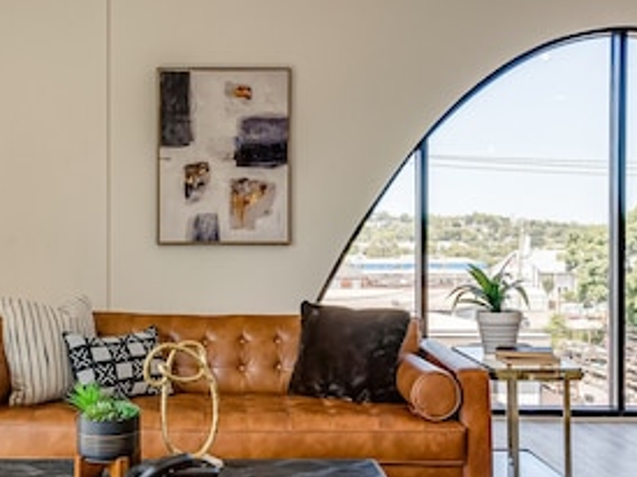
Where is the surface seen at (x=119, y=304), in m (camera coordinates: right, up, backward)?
(-1.12, -0.37, -4.78)

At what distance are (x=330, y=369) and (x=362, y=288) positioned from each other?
164 centimetres

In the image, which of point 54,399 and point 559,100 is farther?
point 559,100

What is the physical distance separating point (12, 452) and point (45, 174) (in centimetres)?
207

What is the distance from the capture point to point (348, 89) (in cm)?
498

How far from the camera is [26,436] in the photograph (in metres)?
3.05

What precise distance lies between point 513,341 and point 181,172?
2.02 metres

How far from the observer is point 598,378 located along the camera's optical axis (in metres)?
5.43

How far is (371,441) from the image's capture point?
3200 mm

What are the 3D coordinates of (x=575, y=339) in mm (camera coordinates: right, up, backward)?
(1522, -609, -5392)

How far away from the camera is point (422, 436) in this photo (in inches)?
127

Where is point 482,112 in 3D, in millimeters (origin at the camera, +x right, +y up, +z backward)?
(951, 740, -5273)

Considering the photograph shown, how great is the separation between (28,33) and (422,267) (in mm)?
2642

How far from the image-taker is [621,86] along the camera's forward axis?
17.6 feet

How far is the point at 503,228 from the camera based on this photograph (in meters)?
5.36

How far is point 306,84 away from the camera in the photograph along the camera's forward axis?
16.2 ft

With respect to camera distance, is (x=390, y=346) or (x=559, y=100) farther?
(x=559, y=100)

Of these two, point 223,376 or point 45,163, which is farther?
point 45,163

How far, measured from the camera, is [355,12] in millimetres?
4986

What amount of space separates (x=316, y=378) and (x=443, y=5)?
2.48m

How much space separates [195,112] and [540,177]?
82.7 inches
